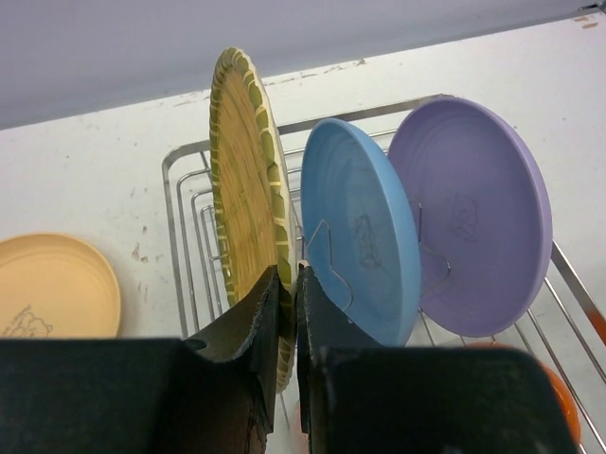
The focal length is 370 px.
> Depth of the point at <532, 126> from the viewer (metres)? Round it. Digits only.
0.50
> What's the depth to the point at <123, 228> (metres)? Round it. Digits only.
0.43
> How far is the point at <51, 55> from me, looking through this camera (metres)? Round it. Digits only.
0.45
> In this picture, how far from the camera is the point at <268, 146> (metres)? Round it. Digits only.
0.13
> How far is the point at <123, 228> to the point at <532, 126> (metres)? Round it. Digits only.
0.55
> Looking at this photo, is the point at <134, 261> or the point at <519, 30> farther from where the picture was taken?
point at <519, 30>
> Could you estimate how far the point at <414, 298> is from the camera (metres)? Round it. Digits only.
0.21
